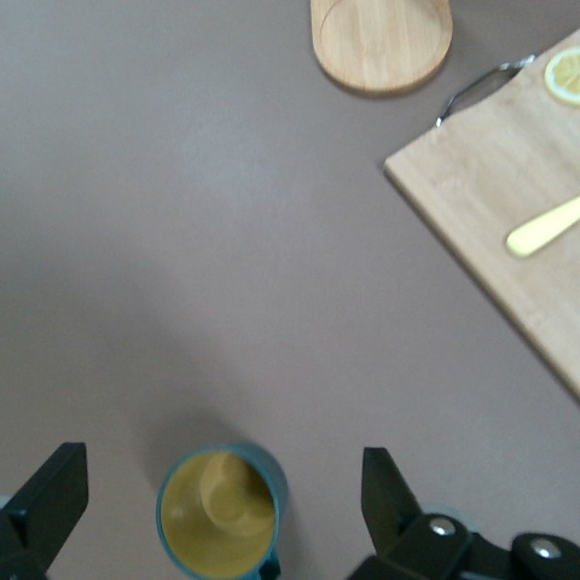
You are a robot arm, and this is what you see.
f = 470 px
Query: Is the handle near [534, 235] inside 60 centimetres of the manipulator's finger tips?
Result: Yes.
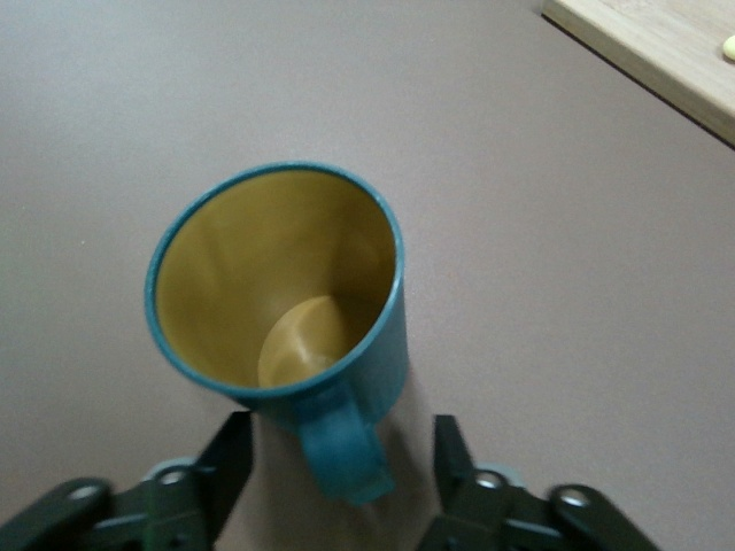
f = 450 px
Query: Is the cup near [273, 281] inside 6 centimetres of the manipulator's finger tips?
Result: No.
